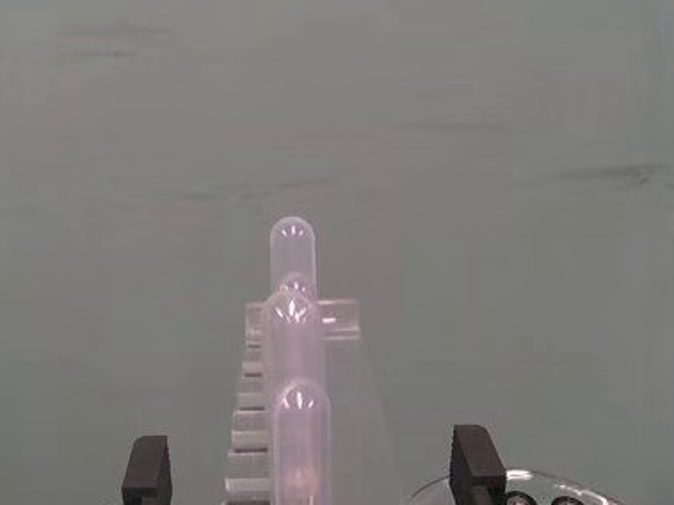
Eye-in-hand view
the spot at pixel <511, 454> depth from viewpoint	71.1 cm
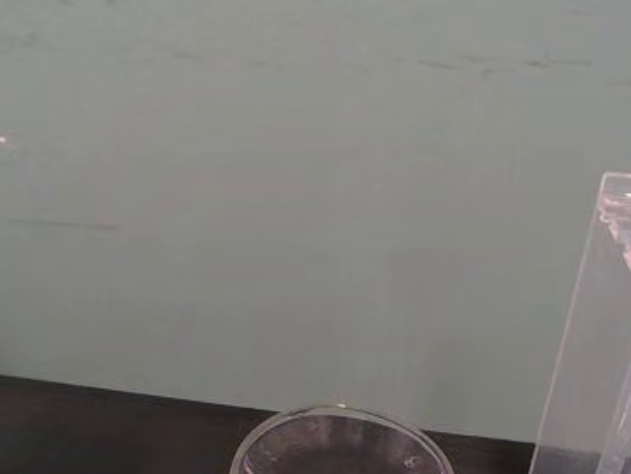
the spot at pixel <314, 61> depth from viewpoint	58.9 cm
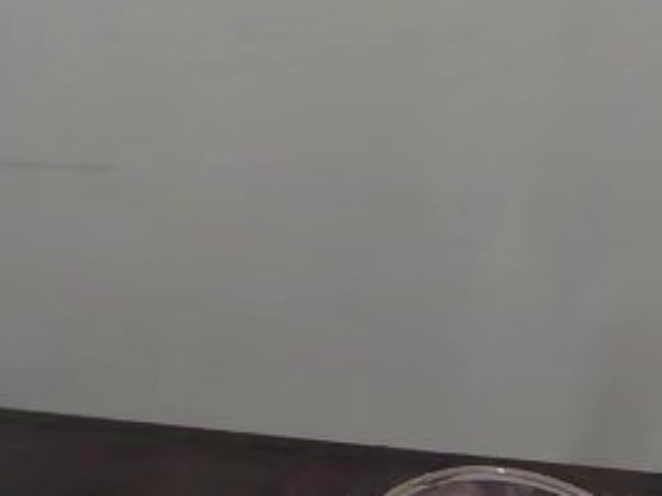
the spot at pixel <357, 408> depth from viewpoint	75.3 cm
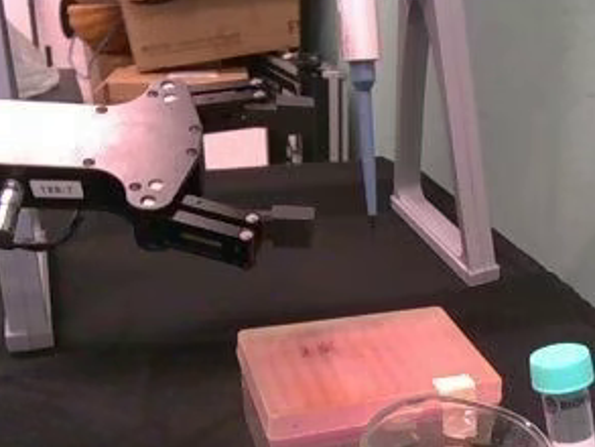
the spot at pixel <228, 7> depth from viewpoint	182.8 cm
